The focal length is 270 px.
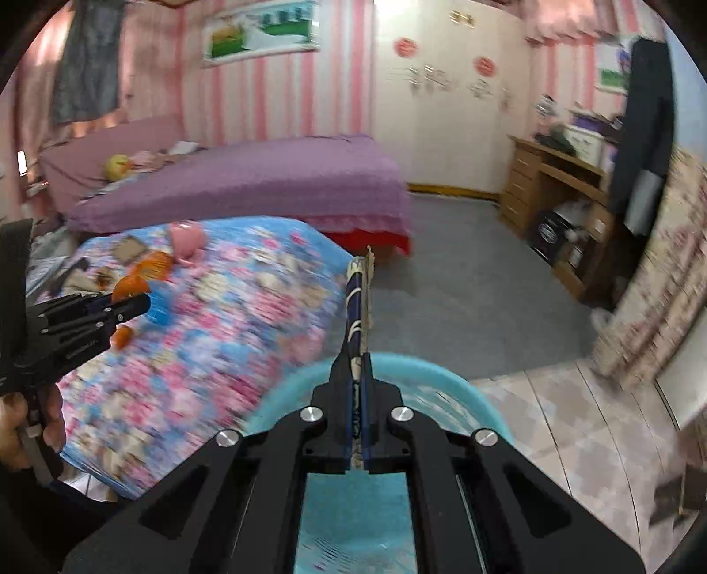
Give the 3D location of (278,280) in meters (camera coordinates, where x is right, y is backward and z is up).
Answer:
(-0.119, -0.418, 0.015)

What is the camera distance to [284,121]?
8.145 ft

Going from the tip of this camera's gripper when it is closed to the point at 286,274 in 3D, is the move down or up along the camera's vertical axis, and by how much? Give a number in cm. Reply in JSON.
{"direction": "up", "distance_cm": 6.1}

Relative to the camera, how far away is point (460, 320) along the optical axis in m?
1.071

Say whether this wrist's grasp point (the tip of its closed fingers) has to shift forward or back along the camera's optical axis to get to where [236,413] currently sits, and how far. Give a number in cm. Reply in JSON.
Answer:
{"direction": "forward", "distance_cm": 10.5}

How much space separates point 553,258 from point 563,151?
0.753 metres

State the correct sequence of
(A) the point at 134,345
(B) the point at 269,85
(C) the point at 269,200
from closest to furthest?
(A) the point at 134,345, (C) the point at 269,200, (B) the point at 269,85

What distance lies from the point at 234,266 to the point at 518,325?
3.683 feet

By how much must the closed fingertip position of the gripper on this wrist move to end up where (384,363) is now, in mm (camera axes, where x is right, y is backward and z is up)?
(31, -151, -42)

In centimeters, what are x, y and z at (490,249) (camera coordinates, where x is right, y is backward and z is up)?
(87.7, -158.9, 26.0)

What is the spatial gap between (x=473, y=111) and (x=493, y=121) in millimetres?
229

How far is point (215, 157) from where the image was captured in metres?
1.663

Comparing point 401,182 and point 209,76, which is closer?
point 401,182

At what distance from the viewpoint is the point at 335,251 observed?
2.087ft

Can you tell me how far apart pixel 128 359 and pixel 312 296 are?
336mm

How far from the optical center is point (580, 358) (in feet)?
2.786

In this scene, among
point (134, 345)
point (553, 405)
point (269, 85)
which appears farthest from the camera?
point (269, 85)

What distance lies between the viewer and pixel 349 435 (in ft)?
0.240

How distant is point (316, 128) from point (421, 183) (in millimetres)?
1289

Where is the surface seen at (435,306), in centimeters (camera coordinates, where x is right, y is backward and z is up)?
(35.3, -114.1, -7.2)

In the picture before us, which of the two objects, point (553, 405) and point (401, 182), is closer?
point (553, 405)

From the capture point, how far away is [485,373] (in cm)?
84.7

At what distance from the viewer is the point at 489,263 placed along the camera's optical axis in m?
1.453

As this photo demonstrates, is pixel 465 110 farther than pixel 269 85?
No

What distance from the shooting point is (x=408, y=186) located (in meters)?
2.384

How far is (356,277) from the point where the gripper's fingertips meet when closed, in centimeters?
4.4

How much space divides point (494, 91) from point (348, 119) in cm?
154.6
